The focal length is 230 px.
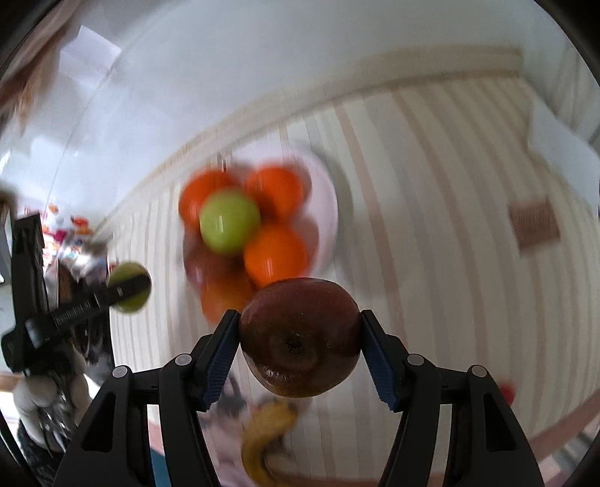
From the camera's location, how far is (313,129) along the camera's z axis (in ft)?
0.899

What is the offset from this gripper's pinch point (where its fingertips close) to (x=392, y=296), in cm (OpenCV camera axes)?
(8.9, 0.3, 7.7)

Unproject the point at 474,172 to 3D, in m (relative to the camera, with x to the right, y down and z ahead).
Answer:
(0.191, -0.089, 0.184)

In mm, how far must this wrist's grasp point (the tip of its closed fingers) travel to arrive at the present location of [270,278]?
73

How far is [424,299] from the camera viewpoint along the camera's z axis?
0.192 metres

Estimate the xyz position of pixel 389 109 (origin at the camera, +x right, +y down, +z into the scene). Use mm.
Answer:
(117, -185, 235)

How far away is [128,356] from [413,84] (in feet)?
2.390

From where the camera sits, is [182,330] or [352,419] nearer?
[352,419]

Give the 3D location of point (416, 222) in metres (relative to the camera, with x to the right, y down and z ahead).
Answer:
(0.118, -0.032, 0.207)

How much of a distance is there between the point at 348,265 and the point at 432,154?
0.519 feet

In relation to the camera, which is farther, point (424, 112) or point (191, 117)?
point (191, 117)

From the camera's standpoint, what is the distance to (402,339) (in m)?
0.194

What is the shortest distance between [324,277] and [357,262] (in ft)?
0.122

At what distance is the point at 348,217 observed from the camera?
237 mm

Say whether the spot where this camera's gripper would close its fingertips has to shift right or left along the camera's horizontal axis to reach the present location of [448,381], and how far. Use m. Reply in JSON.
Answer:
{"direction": "right", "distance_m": 0.052}

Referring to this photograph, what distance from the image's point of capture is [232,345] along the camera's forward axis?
0.097 metres

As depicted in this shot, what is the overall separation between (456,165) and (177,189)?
17.05 inches

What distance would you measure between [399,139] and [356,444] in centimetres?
34.8

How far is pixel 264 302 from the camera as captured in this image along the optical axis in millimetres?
101

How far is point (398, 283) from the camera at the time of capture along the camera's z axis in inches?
8.09

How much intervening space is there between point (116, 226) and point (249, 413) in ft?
1.736

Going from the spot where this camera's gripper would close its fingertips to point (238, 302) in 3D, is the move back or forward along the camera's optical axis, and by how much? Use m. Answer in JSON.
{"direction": "forward", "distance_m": 0.058}

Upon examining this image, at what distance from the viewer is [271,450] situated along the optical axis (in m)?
0.200

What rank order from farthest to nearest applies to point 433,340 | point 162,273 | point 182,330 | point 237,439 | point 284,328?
point 162,273, point 182,330, point 237,439, point 433,340, point 284,328

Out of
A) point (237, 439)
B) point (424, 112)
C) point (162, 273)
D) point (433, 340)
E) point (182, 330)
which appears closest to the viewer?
point (433, 340)

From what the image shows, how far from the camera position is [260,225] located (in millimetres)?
204

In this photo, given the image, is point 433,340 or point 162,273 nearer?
point 433,340
